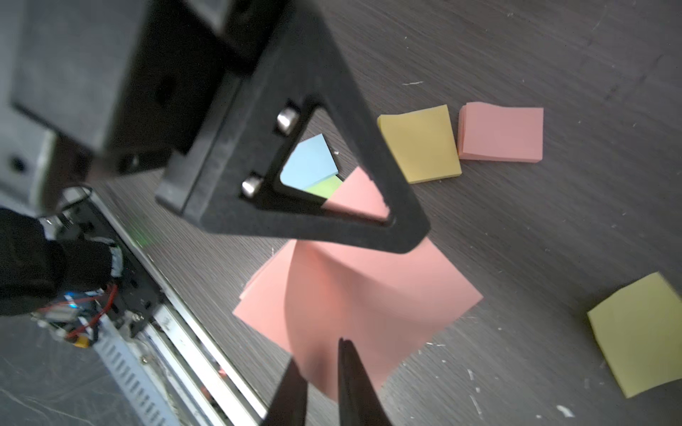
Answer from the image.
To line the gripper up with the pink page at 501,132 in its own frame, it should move 6.8 in right and 2.0 in up.
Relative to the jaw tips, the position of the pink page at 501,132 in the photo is higher.
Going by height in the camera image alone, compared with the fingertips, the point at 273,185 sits higher.
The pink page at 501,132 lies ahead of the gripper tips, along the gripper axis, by 7.4 in.
